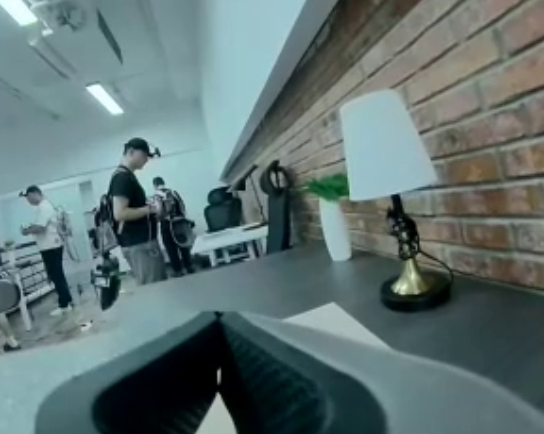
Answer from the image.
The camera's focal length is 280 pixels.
depth to the spot at x=252, y=46 (millimetres)	1069
camera range to the board at pixel x=344, y=327 (millimetres)	405
depth reading for the spot at x=99, y=27 (millimetres)	2021
distance camera to the spot at x=431, y=59 (millimetres)	478
